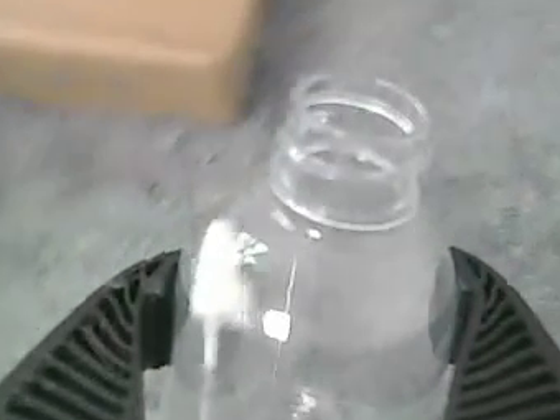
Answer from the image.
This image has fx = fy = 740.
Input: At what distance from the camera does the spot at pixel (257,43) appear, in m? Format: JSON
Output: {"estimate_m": 0.291}
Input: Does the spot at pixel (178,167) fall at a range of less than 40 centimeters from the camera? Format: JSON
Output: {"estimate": true}
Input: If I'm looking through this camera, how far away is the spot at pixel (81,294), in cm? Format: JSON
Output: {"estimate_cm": 27.3}
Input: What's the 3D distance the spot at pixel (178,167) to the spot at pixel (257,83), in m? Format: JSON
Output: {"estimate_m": 0.046}
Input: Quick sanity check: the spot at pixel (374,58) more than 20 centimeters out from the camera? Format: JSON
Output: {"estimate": true}
